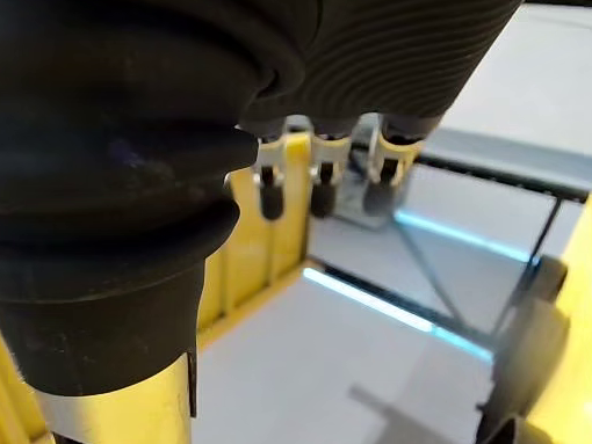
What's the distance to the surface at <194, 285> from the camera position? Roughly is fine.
around 3 inches
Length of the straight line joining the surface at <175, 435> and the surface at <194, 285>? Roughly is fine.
around 2 inches
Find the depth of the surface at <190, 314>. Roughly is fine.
around 3 inches
